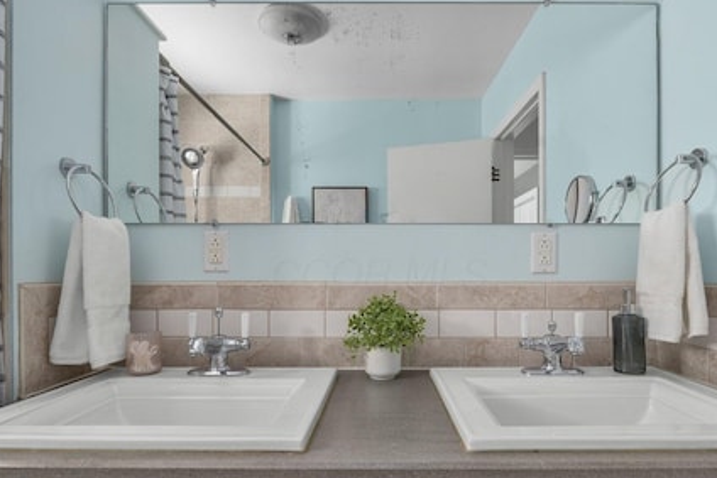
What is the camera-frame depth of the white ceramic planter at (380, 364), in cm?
131.2
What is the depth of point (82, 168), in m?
1.294
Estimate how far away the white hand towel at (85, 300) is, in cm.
125.0
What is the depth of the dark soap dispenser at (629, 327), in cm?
132.6
